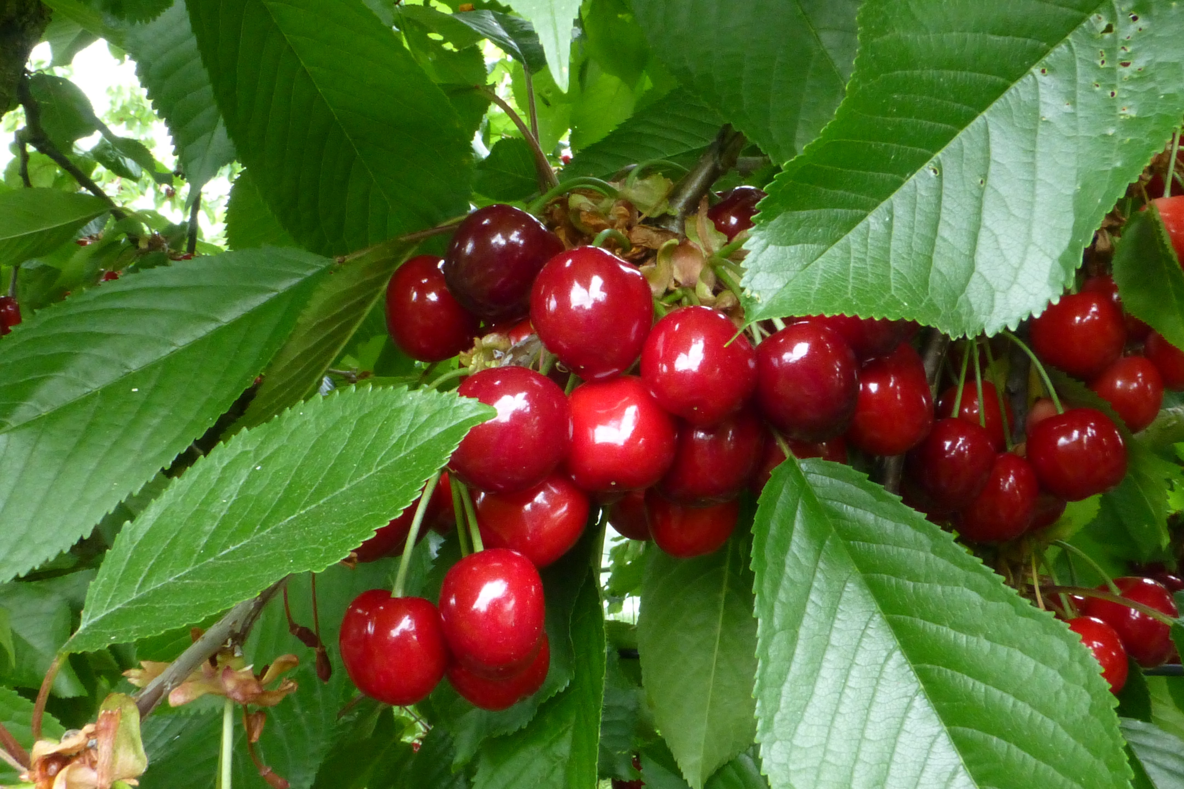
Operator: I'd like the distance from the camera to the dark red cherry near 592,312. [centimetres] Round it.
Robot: It's roughly 22 cm from the lens.
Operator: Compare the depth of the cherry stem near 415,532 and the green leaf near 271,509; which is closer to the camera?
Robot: The green leaf, it seems.
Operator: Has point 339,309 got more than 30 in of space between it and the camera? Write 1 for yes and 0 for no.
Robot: 0
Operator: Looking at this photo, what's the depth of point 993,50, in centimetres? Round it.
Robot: Around 20 cm.
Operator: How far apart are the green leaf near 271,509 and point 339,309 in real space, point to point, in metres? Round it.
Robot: That's roughly 0.09 m.
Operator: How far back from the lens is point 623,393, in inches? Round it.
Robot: I'd say 9 in.
